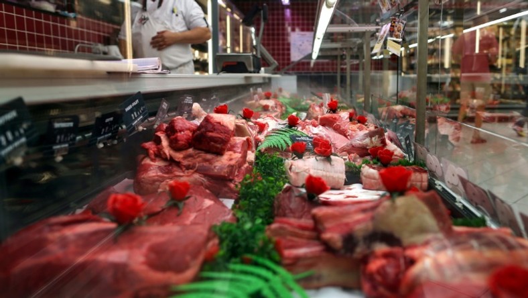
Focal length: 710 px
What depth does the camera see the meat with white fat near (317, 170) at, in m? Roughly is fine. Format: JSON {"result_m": 1.27}
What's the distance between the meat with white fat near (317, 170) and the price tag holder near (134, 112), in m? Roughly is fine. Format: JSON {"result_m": 0.34}
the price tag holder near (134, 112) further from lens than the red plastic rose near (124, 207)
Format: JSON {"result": true}
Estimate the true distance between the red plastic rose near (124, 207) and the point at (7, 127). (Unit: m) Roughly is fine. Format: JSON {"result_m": 0.17}
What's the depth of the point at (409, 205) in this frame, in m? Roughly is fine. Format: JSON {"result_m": 0.90}
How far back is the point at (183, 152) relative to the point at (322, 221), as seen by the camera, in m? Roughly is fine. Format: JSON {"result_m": 0.33}
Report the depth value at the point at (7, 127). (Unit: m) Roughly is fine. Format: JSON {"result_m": 0.85}
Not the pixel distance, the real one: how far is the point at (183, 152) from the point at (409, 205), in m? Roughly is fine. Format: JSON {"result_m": 0.49}
